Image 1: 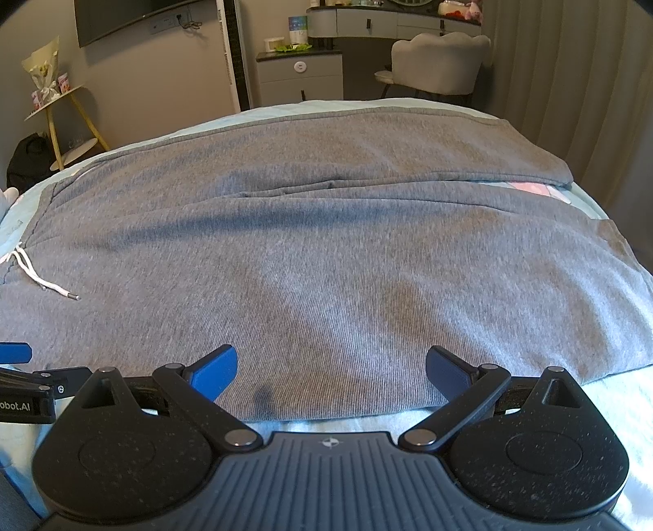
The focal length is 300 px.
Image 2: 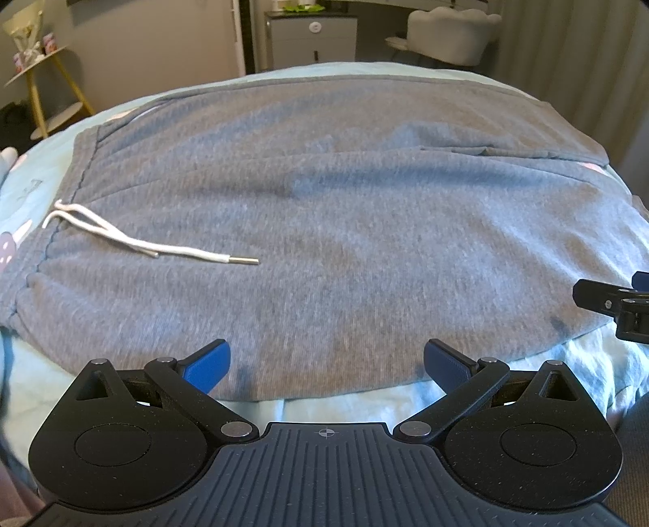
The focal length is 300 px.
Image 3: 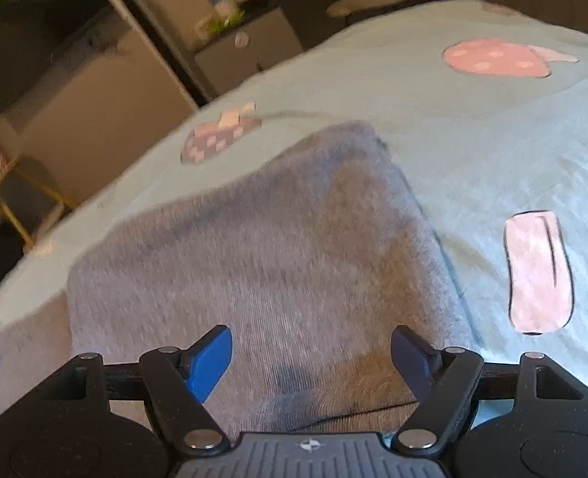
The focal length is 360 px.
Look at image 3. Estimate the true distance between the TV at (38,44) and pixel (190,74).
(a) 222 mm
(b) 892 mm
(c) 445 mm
(b) 892 mm
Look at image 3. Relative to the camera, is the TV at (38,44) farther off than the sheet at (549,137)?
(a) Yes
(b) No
(a) Yes
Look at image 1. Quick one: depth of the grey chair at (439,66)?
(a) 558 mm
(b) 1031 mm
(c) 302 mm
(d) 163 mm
(b) 1031 mm
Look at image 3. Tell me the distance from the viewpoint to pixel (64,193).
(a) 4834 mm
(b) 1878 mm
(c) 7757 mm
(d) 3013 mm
(b) 1878 mm
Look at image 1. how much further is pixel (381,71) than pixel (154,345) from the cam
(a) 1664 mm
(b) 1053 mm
(b) 1053 mm
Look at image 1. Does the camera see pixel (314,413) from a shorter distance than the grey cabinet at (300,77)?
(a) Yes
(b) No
(a) Yes
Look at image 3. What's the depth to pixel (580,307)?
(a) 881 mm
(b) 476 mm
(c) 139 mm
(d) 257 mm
(c) 139 mm
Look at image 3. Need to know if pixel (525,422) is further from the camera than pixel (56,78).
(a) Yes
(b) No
(b) No
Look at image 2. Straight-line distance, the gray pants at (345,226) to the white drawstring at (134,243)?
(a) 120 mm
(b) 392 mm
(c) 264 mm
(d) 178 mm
(d) 178 mm
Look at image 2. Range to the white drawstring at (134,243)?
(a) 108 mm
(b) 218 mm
(b) 218 mm
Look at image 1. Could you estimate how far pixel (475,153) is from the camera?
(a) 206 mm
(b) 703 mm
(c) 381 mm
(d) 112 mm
(c) 381 mm
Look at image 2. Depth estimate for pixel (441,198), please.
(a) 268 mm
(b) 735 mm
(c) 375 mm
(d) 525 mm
(a) 268 mm
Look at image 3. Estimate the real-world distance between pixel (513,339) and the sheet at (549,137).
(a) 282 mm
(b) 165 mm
(b) 165 mm
